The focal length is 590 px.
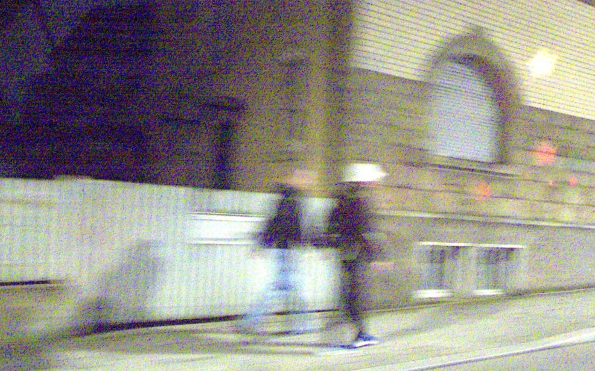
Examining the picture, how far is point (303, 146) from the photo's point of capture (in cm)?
867

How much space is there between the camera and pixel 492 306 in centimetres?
793

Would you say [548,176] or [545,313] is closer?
[545,313]

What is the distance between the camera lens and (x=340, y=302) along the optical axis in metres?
5.59

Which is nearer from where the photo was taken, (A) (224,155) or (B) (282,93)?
(B) (282,93)

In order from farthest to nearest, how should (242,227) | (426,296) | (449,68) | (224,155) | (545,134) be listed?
(224,155) > (545,134) > (449,68) > (426,296) > (242,227)

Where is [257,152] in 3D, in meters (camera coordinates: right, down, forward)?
(-0.67, -0.52, 9.88)

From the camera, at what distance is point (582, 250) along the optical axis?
10.4m

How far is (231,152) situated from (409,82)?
3677mm

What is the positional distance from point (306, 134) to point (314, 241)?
342 cm

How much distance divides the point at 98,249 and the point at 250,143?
451 cm

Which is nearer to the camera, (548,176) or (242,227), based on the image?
(242,227)

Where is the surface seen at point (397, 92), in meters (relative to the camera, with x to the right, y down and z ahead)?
(1.36, -1.22, 8.21)

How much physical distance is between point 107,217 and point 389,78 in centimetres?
414

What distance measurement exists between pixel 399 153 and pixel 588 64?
15.8 ft

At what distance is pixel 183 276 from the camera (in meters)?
6.51

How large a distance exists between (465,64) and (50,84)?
12.2m

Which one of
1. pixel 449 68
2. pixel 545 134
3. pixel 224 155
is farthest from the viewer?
pixel 224 155

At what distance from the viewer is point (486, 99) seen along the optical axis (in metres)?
9.58

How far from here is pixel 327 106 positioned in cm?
802

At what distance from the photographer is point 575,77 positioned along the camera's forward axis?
10467 millimetres

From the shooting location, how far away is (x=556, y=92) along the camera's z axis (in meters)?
10.2

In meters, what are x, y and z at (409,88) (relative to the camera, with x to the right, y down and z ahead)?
(1.54, -1.29, 8.35)
